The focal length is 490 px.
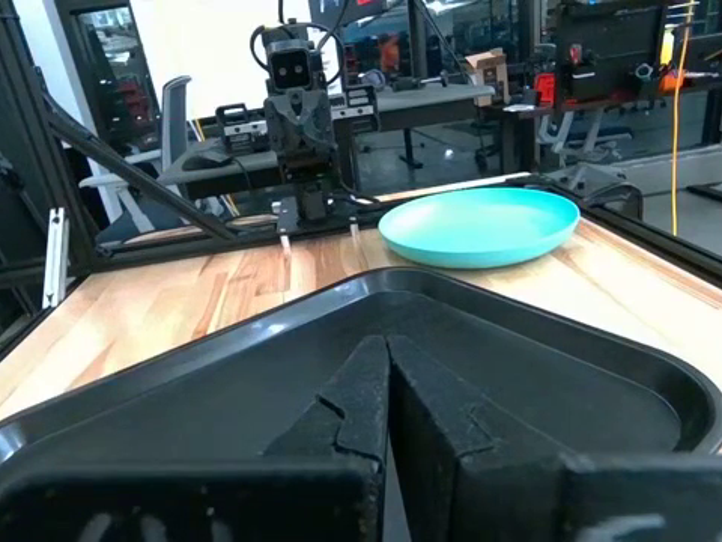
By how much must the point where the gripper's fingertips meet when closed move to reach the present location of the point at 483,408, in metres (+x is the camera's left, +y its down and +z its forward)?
(-0.011, 0.001, -0.038)

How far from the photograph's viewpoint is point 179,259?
766 millimetres

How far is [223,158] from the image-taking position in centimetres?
114.1

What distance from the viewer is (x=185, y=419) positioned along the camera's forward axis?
0.383 metres

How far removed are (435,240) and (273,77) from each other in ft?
1.017

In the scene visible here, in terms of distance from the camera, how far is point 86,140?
68.9 centimetres

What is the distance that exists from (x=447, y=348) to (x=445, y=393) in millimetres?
366

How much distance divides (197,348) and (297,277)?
203 mm

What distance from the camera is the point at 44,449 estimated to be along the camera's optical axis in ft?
1.203

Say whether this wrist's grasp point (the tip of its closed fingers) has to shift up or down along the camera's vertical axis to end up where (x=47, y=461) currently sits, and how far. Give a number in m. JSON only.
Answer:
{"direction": "down", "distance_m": 0.124}

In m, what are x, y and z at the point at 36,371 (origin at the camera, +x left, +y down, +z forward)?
(0.332, 0.103, 0.485)

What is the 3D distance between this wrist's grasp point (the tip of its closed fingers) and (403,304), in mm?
413

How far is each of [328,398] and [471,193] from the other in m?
0.705

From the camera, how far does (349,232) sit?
777 mm

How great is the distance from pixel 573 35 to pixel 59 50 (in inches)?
132.08

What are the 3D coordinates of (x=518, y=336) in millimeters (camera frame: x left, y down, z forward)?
(-139, 58, 436)

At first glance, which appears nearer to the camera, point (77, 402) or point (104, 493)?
point (104, 493)

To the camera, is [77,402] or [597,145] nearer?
[77,402]

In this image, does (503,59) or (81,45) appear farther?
(81,45)

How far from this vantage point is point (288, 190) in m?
1.155

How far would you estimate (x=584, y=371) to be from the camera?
0.381m

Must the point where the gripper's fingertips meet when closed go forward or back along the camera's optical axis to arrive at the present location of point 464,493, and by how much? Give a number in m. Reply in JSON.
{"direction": "back", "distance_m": 0.051}

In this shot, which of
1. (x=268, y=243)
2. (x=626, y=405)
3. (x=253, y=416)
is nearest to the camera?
(x=626, y=405)

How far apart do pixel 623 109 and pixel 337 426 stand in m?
3.071

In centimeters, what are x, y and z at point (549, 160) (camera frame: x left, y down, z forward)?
(-141.6, -83.1, 370.8)

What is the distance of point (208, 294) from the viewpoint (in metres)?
0.620

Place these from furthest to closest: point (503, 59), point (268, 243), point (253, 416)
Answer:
point (503, 59) → point (268, 243) → point (253, 416)
